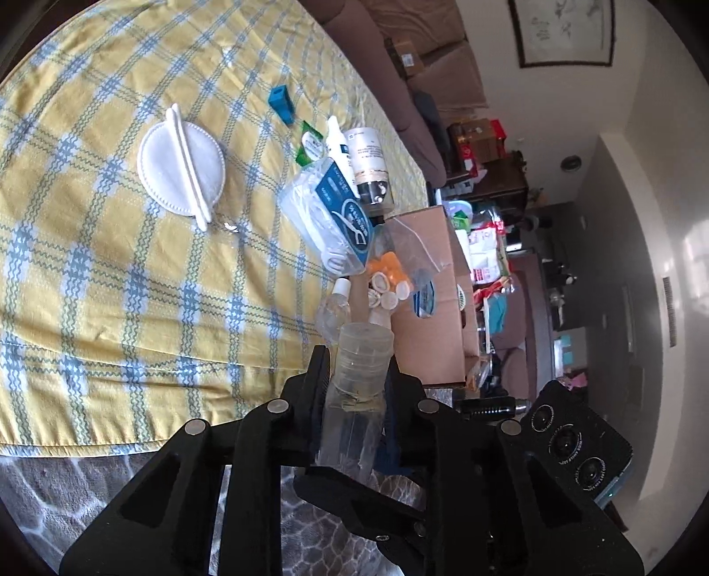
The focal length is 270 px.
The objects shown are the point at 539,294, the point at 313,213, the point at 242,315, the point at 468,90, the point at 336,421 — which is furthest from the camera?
the point at 539,294

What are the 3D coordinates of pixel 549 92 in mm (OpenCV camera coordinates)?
(1657, -1626, 1396)

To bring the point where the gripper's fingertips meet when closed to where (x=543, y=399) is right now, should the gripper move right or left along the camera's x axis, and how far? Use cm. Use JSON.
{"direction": "right", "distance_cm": 11.9}

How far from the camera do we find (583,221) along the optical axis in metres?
2.891

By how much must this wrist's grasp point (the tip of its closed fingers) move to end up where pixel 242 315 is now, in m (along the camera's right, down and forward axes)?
(-0.060, -0.018, 0.011)

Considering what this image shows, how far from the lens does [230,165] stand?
0.478 feet

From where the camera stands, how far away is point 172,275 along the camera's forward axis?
0.354 feet

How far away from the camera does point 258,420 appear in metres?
0.072

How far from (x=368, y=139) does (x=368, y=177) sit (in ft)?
0.153

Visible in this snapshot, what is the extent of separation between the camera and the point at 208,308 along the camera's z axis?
0.404ft

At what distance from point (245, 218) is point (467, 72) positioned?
1.813 meters

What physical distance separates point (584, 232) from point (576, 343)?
177.7cm

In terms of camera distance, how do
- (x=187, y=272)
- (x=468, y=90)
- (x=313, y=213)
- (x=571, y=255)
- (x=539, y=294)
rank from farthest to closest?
(x=571, y=255) → (x=539, y=294) → (x=468, y=90) → (x=313, y=213) → (x=187, y=272)

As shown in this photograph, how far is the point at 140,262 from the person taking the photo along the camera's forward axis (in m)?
0.093

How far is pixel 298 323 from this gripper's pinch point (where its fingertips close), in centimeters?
6.5

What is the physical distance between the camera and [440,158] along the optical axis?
1453mm

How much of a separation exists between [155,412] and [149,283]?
0.056 metres

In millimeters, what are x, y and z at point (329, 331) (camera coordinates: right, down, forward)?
(-18, 36, 213)

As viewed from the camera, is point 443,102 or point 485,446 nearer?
point 485,446

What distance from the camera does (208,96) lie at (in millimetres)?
129

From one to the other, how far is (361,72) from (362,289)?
941mm

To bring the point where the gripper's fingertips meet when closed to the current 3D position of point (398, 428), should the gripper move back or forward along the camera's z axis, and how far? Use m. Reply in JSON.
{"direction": "back", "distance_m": 0.057}

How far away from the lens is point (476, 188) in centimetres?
238.1

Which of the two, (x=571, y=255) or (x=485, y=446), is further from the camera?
(x=571, y=255)

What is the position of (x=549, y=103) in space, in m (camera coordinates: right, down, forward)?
(1.728, -1.598, 1.513)

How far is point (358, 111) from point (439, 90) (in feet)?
4.641
